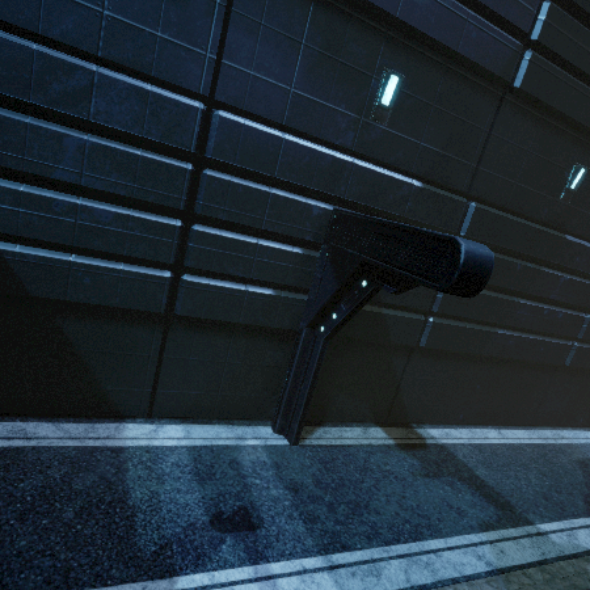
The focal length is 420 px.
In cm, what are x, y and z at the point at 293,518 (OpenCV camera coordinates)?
(-3, 368, 665)

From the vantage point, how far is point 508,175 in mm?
10032

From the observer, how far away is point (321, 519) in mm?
6791

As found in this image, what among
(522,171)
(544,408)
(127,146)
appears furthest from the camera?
(544,408)

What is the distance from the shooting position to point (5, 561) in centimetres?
476

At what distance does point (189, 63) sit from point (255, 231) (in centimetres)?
283

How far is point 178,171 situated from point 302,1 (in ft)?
11.4

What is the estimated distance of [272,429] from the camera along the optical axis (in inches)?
361

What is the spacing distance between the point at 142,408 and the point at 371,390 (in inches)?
213

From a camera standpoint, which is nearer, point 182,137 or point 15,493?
point 15,493

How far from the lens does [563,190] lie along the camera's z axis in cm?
1087

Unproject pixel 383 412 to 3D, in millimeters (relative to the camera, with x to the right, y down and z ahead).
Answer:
(2312, 3096, 10766)

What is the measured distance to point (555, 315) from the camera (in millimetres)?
11931

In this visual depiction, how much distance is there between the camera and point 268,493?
7.09 meters

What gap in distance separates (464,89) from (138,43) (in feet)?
20.8

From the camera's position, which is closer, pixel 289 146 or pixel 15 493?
pixel 15 493

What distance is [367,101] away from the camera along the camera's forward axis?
8201mm

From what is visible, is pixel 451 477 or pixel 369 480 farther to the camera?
pixel 451 477

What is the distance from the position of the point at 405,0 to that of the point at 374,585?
9.57 metres

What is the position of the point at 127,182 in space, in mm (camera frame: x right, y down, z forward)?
(-2659, -1757, 6823)

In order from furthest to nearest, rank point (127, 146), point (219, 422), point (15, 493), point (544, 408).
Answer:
point (544, 408) → point (219, 422) → point (127, 146) → point (15, 493)

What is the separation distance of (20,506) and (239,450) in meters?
3.67

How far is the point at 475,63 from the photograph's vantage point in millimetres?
8624
